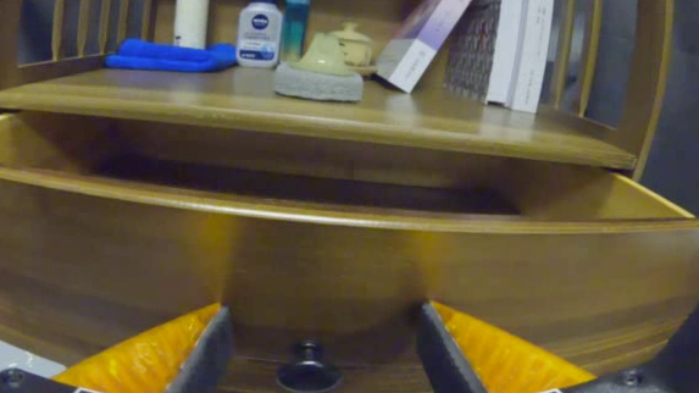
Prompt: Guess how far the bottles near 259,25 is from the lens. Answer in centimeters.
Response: 48.0 cm.

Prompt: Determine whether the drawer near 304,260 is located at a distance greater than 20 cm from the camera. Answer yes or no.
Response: No.

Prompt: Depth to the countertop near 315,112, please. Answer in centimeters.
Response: 25.0 cm.

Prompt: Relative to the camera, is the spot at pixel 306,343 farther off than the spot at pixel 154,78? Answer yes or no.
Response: No.

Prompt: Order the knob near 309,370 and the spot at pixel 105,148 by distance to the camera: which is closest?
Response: The knob near 309,370.

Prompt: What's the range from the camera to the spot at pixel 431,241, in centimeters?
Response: 13.6 cm.

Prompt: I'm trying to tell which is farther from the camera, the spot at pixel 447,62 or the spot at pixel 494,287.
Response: The spot at pixel 447,62.

